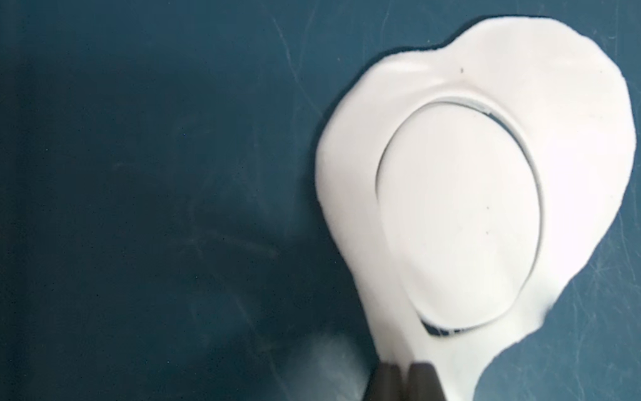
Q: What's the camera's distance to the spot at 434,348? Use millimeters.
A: Somewhere near 126 millimeters.
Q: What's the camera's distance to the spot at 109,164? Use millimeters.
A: Somewhere near 107 millimeters.
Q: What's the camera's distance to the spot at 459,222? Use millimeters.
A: Somewhere near 126 millimeters.
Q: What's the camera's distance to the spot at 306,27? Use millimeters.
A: Somewhere near 115 millimeters.
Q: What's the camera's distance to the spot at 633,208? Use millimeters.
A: Somewhere near 150 millimeters.
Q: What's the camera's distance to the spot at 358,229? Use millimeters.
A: Somewhere near 117 millimeters.
